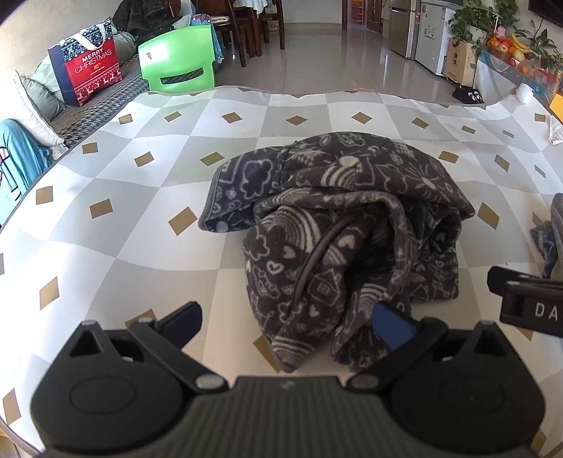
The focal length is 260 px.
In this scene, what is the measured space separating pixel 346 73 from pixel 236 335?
2027 mm

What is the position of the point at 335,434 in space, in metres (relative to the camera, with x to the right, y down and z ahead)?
(0.010, 0.040, 0.043)

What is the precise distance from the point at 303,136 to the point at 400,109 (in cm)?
33.8

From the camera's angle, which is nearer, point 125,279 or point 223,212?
point 223,212

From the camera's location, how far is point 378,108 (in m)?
0.65

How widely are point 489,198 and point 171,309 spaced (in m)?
0.56

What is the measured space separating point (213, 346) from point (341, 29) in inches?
185.00

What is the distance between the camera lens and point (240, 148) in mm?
554

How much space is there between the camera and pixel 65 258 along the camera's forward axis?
1.002 feet

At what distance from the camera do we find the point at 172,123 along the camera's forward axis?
0.61m

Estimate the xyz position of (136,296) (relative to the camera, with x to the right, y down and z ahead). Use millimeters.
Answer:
(-204, 73, 310)

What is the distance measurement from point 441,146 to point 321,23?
14.071 ft

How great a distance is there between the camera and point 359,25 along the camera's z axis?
331.5 cm

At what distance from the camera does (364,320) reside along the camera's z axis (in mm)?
190

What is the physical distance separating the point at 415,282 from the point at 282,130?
1.586 feet

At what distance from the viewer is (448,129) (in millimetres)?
588

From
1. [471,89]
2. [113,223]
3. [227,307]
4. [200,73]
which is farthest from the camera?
[471,89]

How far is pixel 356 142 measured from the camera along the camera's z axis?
240mm

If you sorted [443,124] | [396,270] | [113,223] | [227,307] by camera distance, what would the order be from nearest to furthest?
1. [396,270]
2. [227,307]
3. [113,223]
4. [443,124]

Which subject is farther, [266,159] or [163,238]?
[163,238]

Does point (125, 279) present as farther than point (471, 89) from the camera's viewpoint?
No

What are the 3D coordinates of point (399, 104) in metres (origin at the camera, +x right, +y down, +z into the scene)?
(0.348, -0.427, 0.673)

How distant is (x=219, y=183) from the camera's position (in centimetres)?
24.8
